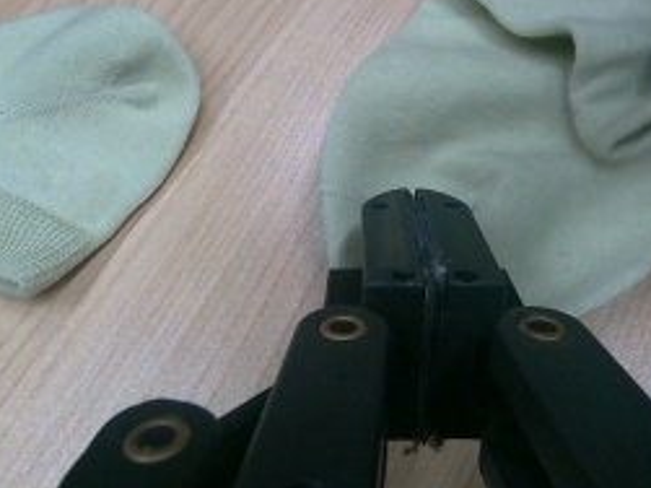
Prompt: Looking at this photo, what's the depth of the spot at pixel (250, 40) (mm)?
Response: 147 millimetres

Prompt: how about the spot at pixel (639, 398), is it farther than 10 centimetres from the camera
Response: no

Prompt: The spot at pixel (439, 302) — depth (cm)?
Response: 7.4 centimetres

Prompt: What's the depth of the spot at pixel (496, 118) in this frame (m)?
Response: 0.108 metres

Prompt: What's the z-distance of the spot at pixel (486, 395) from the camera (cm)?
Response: 7.6 centimetres

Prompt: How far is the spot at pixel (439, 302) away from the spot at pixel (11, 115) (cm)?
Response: 11.9 centimetres

